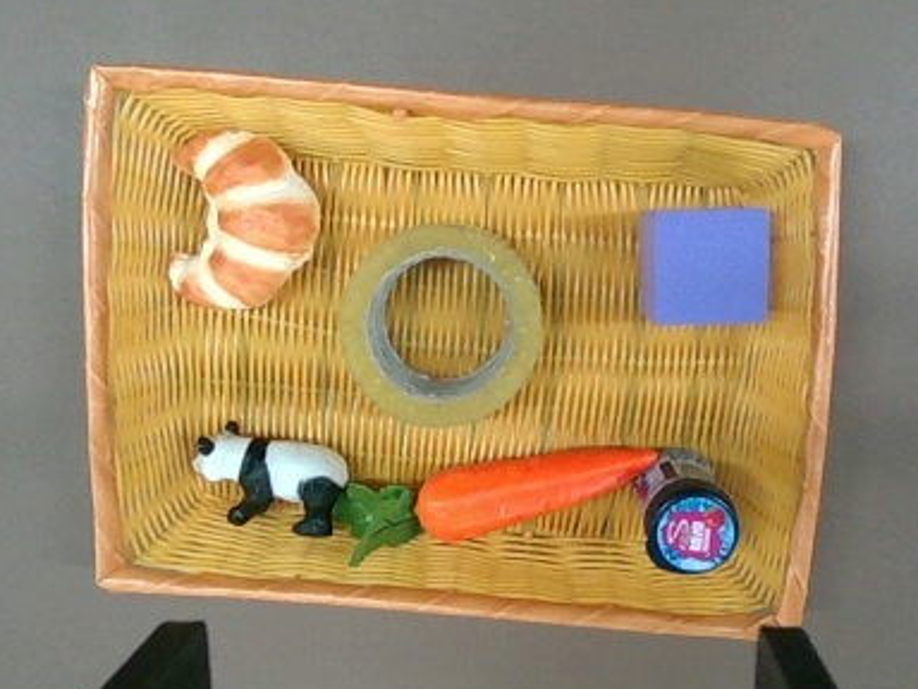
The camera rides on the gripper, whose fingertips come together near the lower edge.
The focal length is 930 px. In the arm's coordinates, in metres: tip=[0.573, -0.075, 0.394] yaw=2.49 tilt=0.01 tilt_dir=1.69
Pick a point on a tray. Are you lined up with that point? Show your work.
Tray: at (551, 175)
Spot straight below the gripper: (517, 383)
Offset right in the image: about 0.020 m
Offset up in the image: about 0.115 m
Image right, in the arm's axes = (cos(yaw), sin(yaw)) = (cos(2.49), sin(2.49)) = (-0.795, 0.606)
Image up, in the arm's axes = (-sin(yaw), cos(yaw)) = (-0.606, -0.795)
Move = offset right * image right + offset up * image up = 0.020 * (-0.795, 0.606) + 0.115 * (-0.606, -0.795) = (-0.086, -0.079) m
Target = tip + move = (0.573, -0.075) + (-0.086, -0.079) = (0.487, -0.154) m
Length of the move = sqrt((-0.086)^2 + (-0.079)^2) = 0.117 m
Lined up (within 0.02 m)? 0.117 >= 0.02, so no
